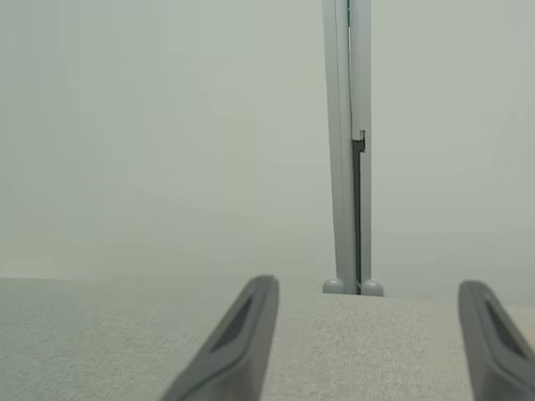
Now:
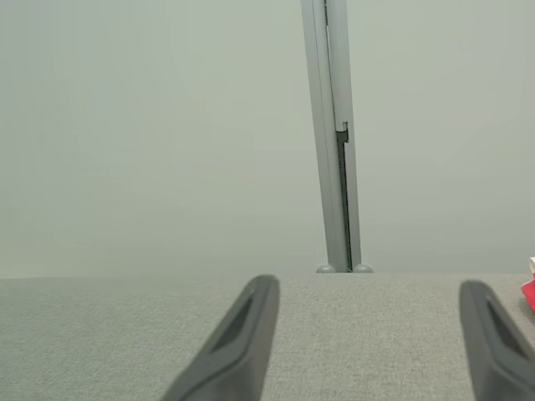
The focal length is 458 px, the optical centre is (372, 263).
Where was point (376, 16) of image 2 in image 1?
[401, 21]
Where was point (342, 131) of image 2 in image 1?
[358, 140]
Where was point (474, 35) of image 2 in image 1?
[504, 46]
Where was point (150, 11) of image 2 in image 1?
[165, 5]
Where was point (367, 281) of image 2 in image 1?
[376, 303]
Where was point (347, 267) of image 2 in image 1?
[356, 282]
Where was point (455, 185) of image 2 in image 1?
[474, 203]
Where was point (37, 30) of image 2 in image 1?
[48, 19]
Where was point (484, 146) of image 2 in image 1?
[508, 164]
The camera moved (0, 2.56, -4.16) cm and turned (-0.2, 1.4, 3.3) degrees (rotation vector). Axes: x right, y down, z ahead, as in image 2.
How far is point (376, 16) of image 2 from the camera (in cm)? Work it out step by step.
Same point in image 1: (401, 21)
Lens distortion: small
Corrected for the turn = (401, 21) rotated by (0.2, -1.4, -3.3) degrees = (376, 18)
Shift in y = 18 - 16 = 2 px, too small to triangulate
Estimated depth ≈ 69.7 cm
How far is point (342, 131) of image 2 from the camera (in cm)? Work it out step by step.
Same point in image 1: (358, 140)
Lens distortion: small
Corrected for the turn = (358, 140) rotated by (0.2, -1.4, -3.3) degrees = (340, 139)
Shift in y = 139 - 131 = 8 px, too small to triangulate
Estimated depth ≈ 78.4 cm
